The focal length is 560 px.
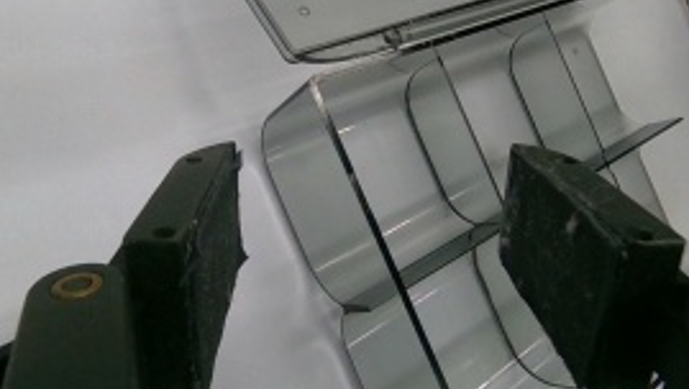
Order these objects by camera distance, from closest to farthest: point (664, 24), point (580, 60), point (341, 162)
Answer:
1. point (341, 162)
2. point (664, 24)
3. point (580, 60)

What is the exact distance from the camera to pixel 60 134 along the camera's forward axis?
146 mm

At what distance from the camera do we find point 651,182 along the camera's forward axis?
0.27 m

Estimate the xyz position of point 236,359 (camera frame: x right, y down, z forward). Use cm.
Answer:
(-3.1, 4.7, 15.9)

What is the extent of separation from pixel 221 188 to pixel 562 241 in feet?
0.18

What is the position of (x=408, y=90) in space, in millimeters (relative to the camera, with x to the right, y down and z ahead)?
(23, -38, 204)

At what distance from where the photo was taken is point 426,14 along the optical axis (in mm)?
161

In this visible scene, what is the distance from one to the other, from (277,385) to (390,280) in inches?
2.10

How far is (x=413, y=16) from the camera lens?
15.8cm

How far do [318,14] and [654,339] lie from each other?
0.11 m

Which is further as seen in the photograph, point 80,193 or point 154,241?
point 80,193

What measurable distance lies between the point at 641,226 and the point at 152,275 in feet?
0.22

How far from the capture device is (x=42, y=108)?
145 mm

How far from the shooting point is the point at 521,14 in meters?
0.18

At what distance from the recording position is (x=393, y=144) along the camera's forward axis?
19.7cm

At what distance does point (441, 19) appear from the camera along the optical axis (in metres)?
0.16

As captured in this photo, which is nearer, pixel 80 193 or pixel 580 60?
pixel 80 193

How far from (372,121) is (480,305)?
0.251ft

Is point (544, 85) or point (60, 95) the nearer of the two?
point (60, 95)

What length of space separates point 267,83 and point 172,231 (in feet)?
0.38

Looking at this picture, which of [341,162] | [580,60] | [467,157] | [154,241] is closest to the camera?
[154,241]

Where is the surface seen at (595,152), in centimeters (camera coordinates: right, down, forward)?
(11.1, -1.9, 25.1)

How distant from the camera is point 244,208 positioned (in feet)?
0.55
